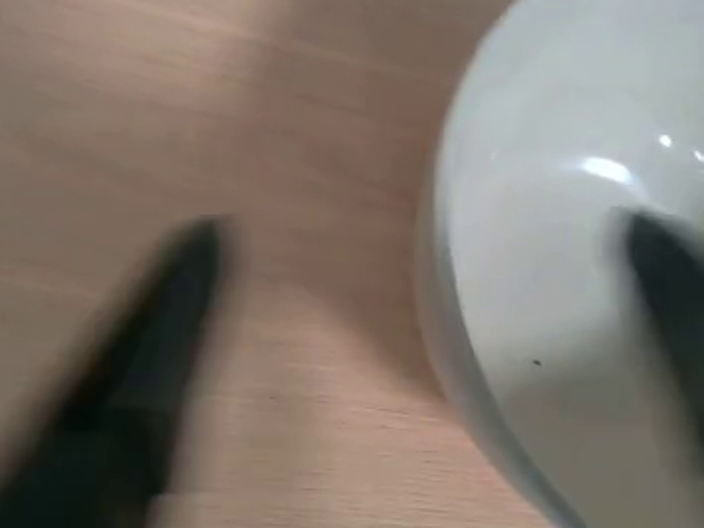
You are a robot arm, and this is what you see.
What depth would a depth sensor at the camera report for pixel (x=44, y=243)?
7.1 inches
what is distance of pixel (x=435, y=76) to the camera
8.0 inches
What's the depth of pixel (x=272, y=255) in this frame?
7.4 inches
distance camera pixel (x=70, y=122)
7.1 inches
